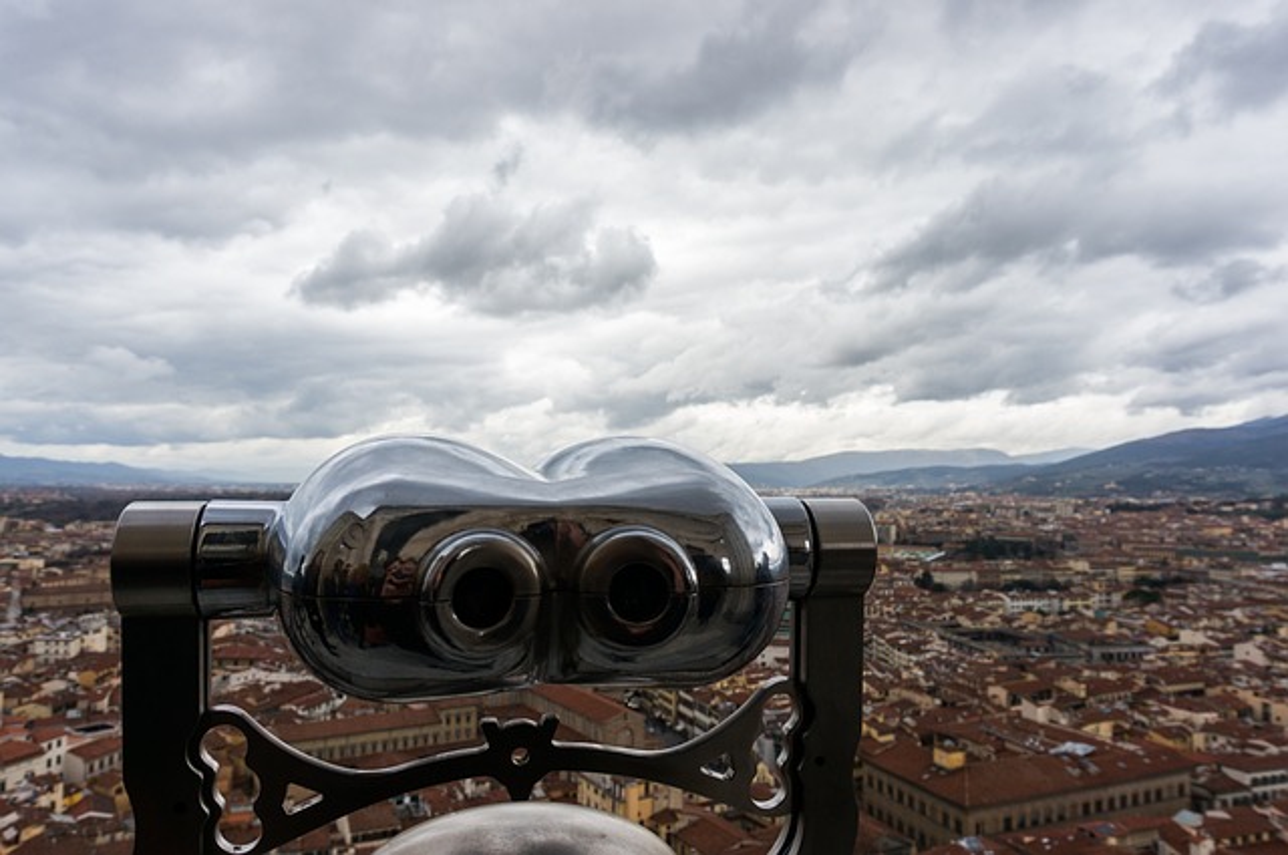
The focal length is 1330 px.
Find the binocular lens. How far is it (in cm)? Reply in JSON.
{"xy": [479, 592], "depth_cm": 56.2}
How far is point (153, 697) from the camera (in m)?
0.618
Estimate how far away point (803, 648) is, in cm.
67.9
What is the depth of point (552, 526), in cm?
57.5
